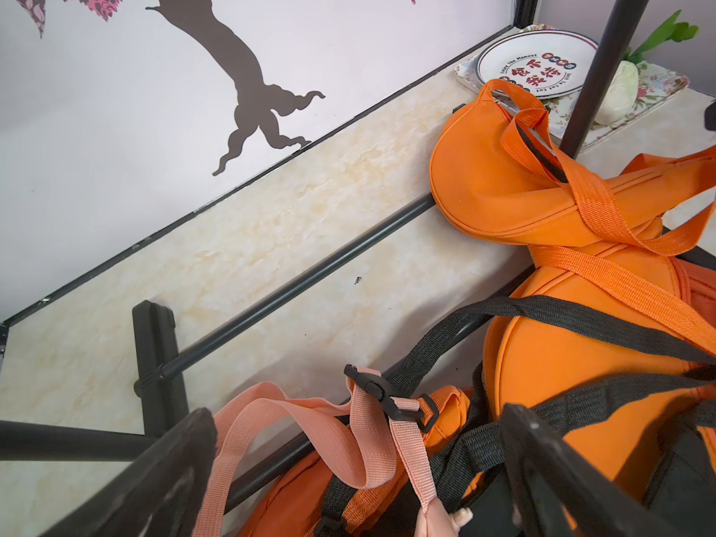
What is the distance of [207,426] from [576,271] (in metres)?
0.30

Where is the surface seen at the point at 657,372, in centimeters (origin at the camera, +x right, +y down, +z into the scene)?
(23.8, 7.7, 24.5)

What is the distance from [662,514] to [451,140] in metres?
0.39

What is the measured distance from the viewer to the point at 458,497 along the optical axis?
228 mm

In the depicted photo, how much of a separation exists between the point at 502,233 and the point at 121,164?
56.3 centimetres

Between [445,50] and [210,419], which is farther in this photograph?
[445,50]

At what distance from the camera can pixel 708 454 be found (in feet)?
0.71

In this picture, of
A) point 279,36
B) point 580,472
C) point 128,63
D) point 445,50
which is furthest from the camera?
point 445,50

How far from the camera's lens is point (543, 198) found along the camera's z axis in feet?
0.96

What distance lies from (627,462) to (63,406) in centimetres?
62.5

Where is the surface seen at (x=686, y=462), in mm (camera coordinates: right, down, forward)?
(227, 126, 215)

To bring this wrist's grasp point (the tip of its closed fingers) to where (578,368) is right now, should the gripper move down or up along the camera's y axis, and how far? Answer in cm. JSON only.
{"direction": "down", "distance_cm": 2.8}

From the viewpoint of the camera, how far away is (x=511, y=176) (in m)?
0.36

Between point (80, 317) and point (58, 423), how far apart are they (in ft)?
0.50

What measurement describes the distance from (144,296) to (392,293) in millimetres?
392

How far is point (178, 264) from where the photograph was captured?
49.1 centimetres

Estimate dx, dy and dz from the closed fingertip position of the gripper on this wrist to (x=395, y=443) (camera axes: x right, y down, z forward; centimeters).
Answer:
(2.8, 6.7, 11.8)

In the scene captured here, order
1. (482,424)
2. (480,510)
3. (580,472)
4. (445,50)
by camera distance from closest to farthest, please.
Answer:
(580,472) < (480,510) < (482,424) < (445,50)

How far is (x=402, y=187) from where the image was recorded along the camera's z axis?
47.7 cm

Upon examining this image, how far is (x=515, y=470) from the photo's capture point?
9.1cm

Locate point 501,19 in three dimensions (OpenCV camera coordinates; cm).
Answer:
(33.2, -54.0, 68.2)

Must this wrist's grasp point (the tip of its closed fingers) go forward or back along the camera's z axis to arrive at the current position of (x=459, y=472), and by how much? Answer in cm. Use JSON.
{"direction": "forward", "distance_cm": 13.2}

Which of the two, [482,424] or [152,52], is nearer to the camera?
[482,424]

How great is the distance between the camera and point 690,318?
0.25m

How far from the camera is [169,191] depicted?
53.2 centimetres

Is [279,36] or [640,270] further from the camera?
[279,36]

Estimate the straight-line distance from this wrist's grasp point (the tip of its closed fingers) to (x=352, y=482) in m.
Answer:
0.15
